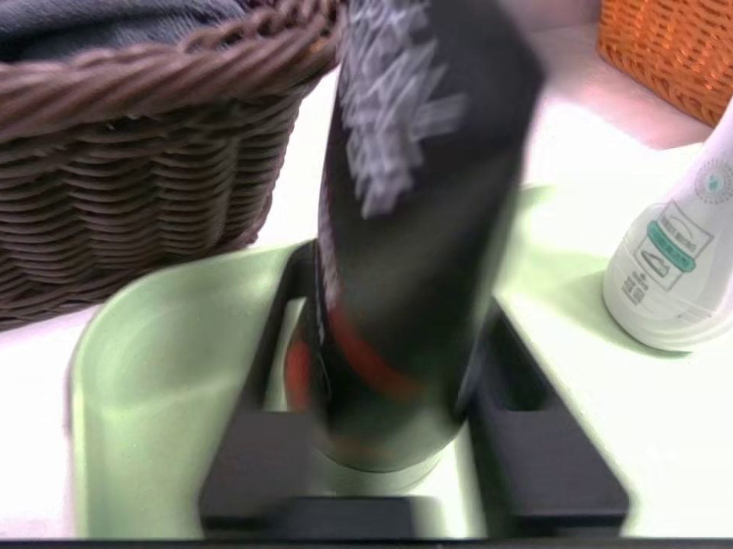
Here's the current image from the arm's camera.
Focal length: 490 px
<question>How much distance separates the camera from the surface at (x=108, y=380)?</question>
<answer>Approximately 0.144m.</answer>
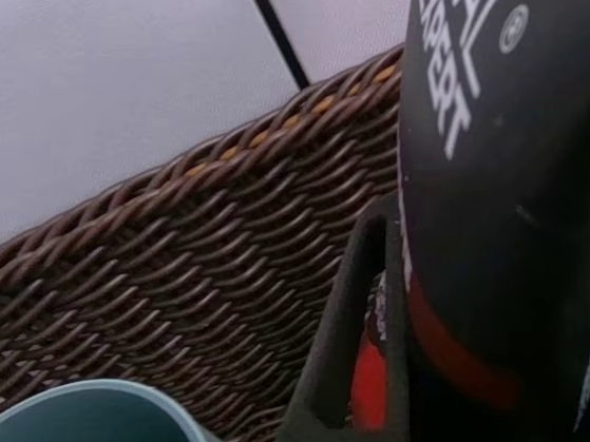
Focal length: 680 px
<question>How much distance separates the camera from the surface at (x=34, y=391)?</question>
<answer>Approximately 0.235m.</answer>
